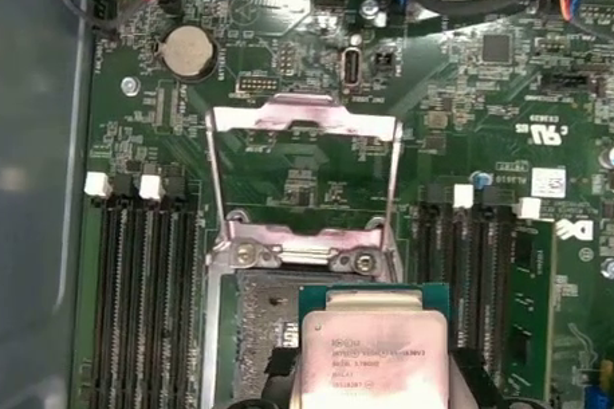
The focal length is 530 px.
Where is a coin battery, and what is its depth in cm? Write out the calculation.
Position in the image: (191, 46)
Opposite edges: (168, 30), (211, 73)
Apparent span = √((211 - 168)² + (73 - 30)²) = 61 px
Actual span ≈ 2.4 cm
Distance = focal length × actual span / apparent span = 530 × 2.4 / 61 = 20.9 cm
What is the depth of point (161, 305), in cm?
20.7
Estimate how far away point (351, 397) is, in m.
0.151
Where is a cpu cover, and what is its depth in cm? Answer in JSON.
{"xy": [307, 117], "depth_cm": 20.9}
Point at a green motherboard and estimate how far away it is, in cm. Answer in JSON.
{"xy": [562, 102], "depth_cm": 21.2}
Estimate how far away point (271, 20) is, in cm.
21.5
